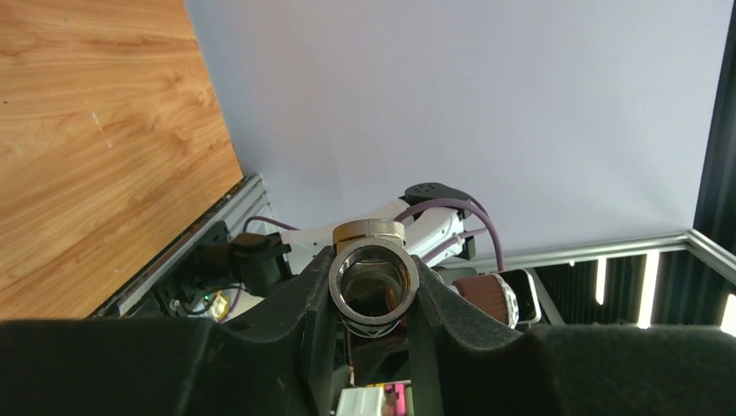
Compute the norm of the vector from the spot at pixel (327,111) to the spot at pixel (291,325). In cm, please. Looks like 72.9 centimetres.
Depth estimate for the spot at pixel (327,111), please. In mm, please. Roughly 761 millimetres.
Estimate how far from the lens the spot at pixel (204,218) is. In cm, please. Roughly 60.9 centimetres.
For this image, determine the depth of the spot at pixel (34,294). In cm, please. About 33.0 centimetres from the camera.
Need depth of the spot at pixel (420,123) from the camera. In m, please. 0.758 metres from the camera.
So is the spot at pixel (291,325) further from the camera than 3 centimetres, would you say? yes
